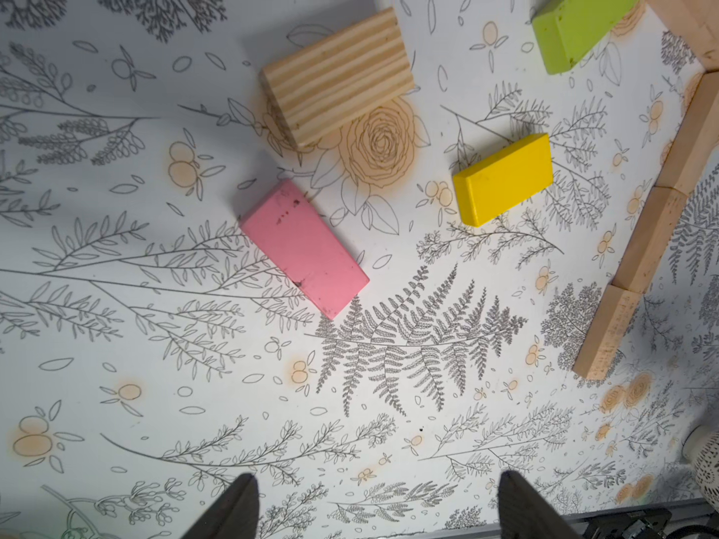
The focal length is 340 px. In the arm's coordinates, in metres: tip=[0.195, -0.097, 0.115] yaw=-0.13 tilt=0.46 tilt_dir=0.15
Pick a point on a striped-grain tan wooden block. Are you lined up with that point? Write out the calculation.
Striped-grain tan wooden block: pixel (338, 75)
Going straight down, the gripper lands at: (294, 336)
Offset right in the image ≈ 0.023 m
Offset up in the image ≈ 0.113 m
Image right, in the arm's axes = (cos(yaw), sin(yaw)) = (cos(-0.13), sin(-0.13)) = (0.992, -0.130)
Image up, in the arm's axes = (-sin(yaw), cos(yaw)) = (0.130, 0.992)
Move = offset right × image right + offset up × image up = 0.023 × (0.992, -0.130) + 0.113 × (0.130, 0.992) = (0.038, 0.109) m
Target = tip + move = (0.195, -0.097) + (0.038, 0.109) = (0.233, 0.012) m
Length of the move = √(0.038² + 0.109²) = 0.115 m
Lined up (within 0.02 m)? 0.115 ≥ 0.02, so no
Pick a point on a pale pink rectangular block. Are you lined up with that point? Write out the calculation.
Pale pink rectangular block: pixel (303, 248)
Going straight down, the gripper lands at: (294, 336)
Offset right in the image ≈ 0.005 m
Offset up in the image ≈ 0.048 m
Image right, in the arm's axes = (cos(yaw), sin(yaw)) = (cos(-0.13), sin(-0.13)) = (0.992, -0.130)
Image up, in the arm's axes = (-sin(yaw), cos(yaw)) = (0.130, 0.992)
Move = offset right × image right + offset up × image up = 0.005 × (0.992, -0.130) + 0.048 × (0.130, 0.992) = (0.011, 0.047) m
Target = tip + move = (0.195, -0.097) + (0.011, 0.047) = (0.206, -0.050) m
Length of the move = √(0.011² + 0.047²) = 0.048 m
Lined up (within 0.02 m)? 0.048 ≥ 0.02, so no
